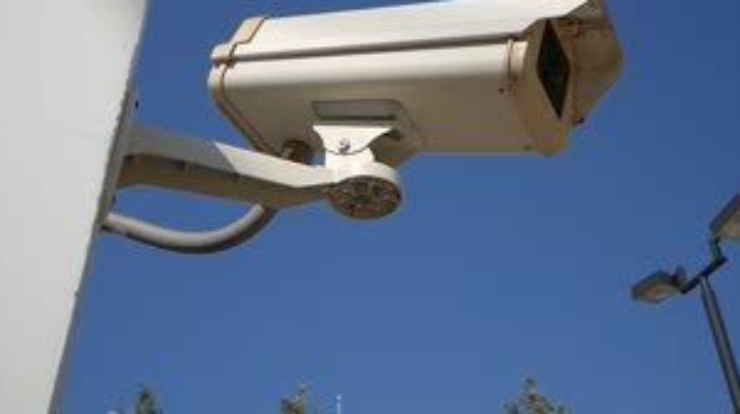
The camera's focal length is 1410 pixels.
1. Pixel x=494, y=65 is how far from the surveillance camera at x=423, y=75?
About 6.1 centimeters
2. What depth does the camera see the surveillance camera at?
About 116.7 centimeters
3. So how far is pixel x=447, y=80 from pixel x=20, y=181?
About 40.3 centimeters
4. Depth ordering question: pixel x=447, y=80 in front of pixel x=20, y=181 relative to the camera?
No
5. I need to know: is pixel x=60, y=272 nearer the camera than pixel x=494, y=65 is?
Yes
